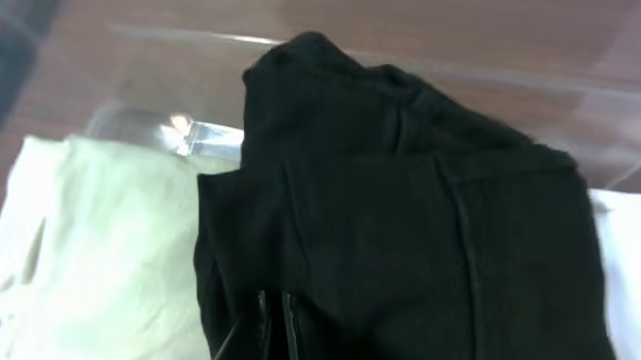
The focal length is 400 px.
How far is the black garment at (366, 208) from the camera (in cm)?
12.8
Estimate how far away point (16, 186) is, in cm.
17.9
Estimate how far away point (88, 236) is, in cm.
15.7
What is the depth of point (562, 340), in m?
0.113
